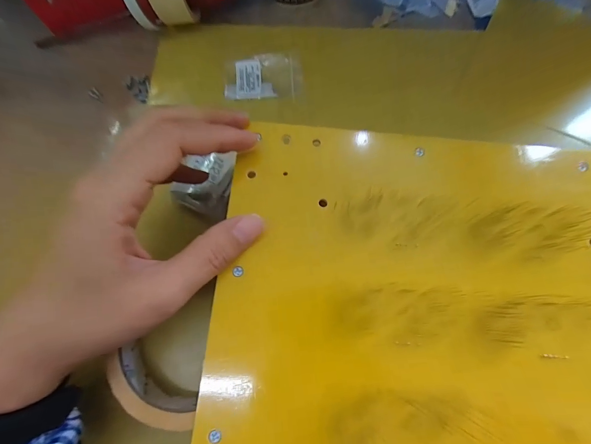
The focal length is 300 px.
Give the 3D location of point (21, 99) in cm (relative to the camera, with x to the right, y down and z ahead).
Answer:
(-24.1, -10.7, 26.6)

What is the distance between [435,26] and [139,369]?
351 mm

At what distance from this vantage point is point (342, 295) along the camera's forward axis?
150mm

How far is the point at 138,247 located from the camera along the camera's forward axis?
13.4 cm

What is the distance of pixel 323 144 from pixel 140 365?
0.579 ft

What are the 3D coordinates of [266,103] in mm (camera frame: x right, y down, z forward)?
(-23, -95, 243)

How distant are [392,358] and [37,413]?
6.49 inches

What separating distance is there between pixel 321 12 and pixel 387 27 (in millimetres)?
60

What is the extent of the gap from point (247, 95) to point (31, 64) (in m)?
0.21

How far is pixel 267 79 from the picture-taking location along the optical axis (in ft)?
0.81

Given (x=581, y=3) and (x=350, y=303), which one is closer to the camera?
(x=350, y=303)

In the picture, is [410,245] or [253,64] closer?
[410,245]

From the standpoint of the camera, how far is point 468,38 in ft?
0.85

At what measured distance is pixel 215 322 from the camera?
146mm

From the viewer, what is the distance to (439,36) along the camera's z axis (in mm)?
262

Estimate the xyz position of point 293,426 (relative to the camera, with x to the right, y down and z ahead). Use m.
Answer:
(-0.001, 0.091, 0.135)

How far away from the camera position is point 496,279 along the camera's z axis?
0.512 ft

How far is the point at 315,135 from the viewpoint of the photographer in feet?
0.58

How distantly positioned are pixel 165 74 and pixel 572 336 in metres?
0.32

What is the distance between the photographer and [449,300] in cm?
15.2

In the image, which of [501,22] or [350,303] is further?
[501,22]
